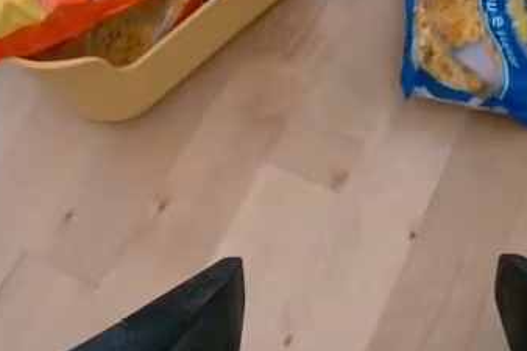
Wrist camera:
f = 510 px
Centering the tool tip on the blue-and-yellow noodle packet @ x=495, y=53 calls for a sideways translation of 8.1 centimeters to the right.
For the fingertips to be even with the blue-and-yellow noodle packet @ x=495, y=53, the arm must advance 19.5 centimeters.
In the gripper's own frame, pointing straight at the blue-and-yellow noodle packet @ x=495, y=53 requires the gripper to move up.
